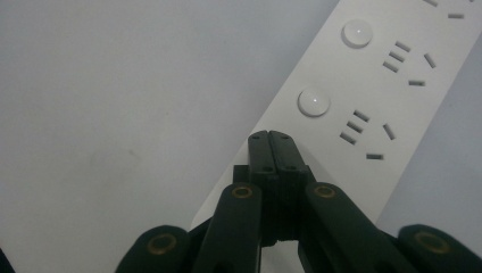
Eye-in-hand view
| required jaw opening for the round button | 0.6 inches |
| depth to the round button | 4.5 inches |
